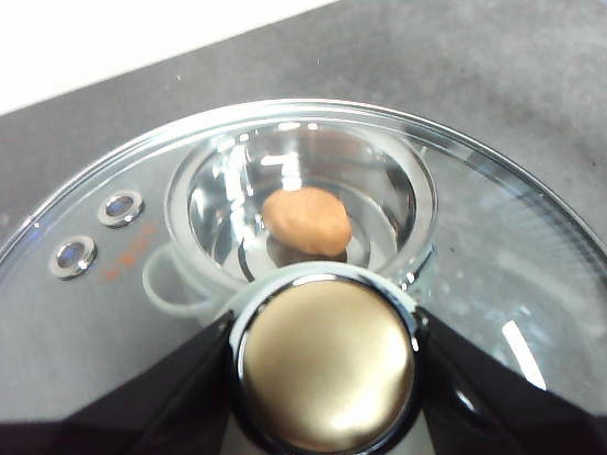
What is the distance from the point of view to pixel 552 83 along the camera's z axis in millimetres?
749

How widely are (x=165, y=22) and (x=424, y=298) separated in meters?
0.588

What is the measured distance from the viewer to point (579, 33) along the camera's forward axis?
0.833 meters

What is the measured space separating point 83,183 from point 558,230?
0.240 m

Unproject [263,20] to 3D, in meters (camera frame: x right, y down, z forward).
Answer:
(-0.071, -0.369, 0.890)

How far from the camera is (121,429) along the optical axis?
0.241 feet

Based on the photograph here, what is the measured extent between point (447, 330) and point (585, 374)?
43.8cm

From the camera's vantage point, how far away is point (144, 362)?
1.581 feet

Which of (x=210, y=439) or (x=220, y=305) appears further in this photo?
(x=220, y=305)

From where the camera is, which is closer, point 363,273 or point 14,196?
point 363,273

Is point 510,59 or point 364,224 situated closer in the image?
point 364,224

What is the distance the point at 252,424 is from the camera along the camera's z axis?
3.92 inches

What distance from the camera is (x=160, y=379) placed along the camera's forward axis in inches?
3.68

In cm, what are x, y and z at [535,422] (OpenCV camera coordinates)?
(3.5, 2.9, 7.4)

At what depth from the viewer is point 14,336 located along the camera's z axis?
1.667 feet

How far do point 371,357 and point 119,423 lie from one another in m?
0.048

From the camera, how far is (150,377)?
0.310ft
